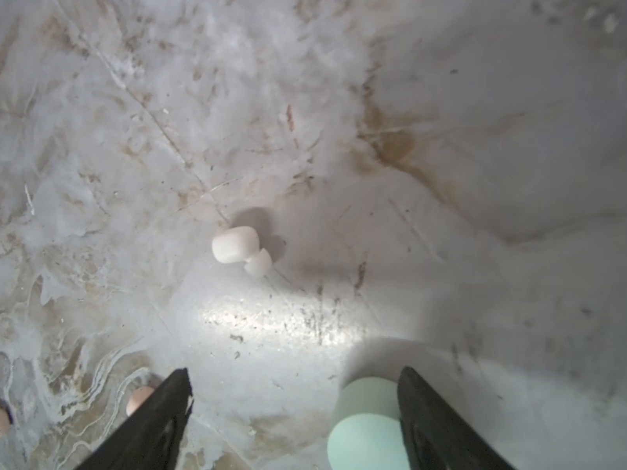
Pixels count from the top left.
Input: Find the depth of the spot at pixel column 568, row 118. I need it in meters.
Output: 0.088 meters
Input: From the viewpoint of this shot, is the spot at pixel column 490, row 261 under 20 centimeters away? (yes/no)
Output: yes
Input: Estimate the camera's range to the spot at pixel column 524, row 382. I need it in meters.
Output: 0.106 meters
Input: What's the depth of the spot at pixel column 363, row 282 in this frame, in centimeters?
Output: 11.3 centimeters
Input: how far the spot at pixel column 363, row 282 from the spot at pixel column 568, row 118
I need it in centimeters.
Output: 8.3 centimeters
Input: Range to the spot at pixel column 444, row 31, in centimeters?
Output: 9.0 centimeters
